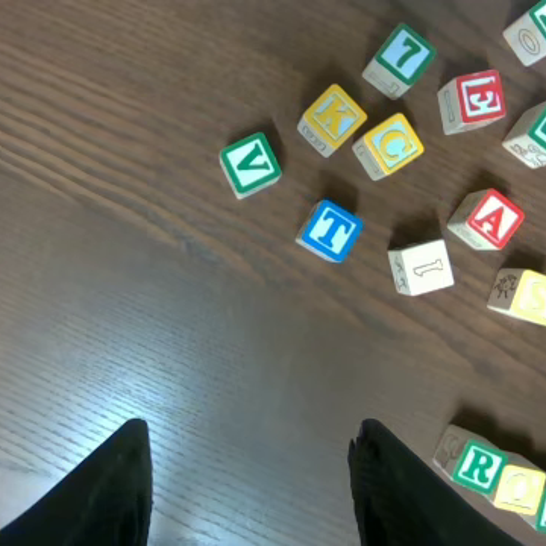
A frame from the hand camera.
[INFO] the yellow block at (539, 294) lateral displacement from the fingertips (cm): 19 right
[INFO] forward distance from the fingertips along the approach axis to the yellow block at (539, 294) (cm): 21
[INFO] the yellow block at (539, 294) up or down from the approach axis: down
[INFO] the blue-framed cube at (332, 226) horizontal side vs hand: right
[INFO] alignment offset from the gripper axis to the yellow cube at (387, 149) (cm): 9 right and 1 up
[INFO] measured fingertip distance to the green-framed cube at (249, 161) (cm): 23
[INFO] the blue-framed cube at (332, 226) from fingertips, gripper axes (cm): 5 right, 4 down and 22 forward
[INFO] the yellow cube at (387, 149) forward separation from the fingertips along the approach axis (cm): 24
